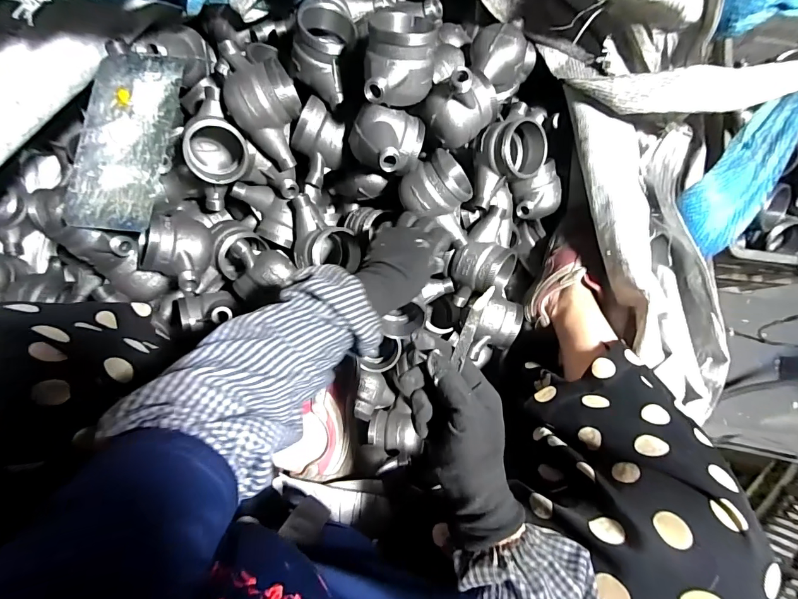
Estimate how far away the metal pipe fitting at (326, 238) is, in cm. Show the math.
Endpoints: (302, 193), (302, 268)
True size ~ 11.2 cm
Size in pixels = 268 - 193 = 75 px
Focal length ~ 390 px
Depth = focal length * true size / size in pixels = 390 * 11.2 / 75 = 58.2 cm
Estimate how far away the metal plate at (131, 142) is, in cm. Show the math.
Endpoints: (148, 53), (103, 229)
True size ~ 23.3 cm
Size in pixels = sqrt((148 - 103)**2 + (229 - 53)**2) = 182 px
Depth = focal length * true size / size in pixels = 390 * 23.3 / 182 = 49.9 cm
